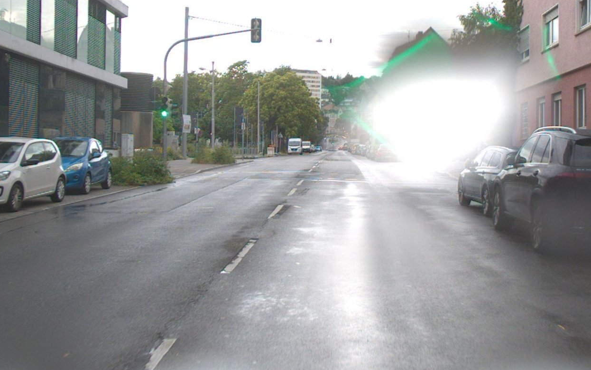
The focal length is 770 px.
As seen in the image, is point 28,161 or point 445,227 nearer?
point 445,227

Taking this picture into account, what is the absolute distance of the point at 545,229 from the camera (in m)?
10.6

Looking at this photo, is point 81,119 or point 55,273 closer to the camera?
point 55,273

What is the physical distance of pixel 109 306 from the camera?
7.26 metres

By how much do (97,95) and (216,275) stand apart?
97.4 feet

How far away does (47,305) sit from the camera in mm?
7242

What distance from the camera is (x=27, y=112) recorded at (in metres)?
29.1

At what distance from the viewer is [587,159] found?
399 inches

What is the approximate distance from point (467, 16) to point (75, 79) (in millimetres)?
52992

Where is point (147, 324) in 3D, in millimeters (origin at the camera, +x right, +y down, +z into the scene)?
(-1220, 1098, 6554)

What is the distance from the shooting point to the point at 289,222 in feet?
46.6

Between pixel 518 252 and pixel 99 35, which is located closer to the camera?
pixel 518 252

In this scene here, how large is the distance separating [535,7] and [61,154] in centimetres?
1984

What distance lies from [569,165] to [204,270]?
5008 millimetres

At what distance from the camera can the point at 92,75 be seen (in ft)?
115

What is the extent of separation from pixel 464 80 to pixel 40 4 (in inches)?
1522

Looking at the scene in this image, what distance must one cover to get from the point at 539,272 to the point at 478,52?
5703 centimetres

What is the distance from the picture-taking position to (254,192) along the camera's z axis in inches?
879

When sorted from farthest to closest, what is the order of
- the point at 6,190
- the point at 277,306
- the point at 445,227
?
the point at 6,190 → the point at 445,227 → the point at 277,306

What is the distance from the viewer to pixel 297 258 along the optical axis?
10154 mm

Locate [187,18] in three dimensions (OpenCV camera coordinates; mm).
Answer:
(-7553, -11039, 53725)

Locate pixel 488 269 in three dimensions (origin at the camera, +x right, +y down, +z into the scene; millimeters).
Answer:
(2359, 981, 9263)

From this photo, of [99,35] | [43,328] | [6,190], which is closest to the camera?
[43,328]
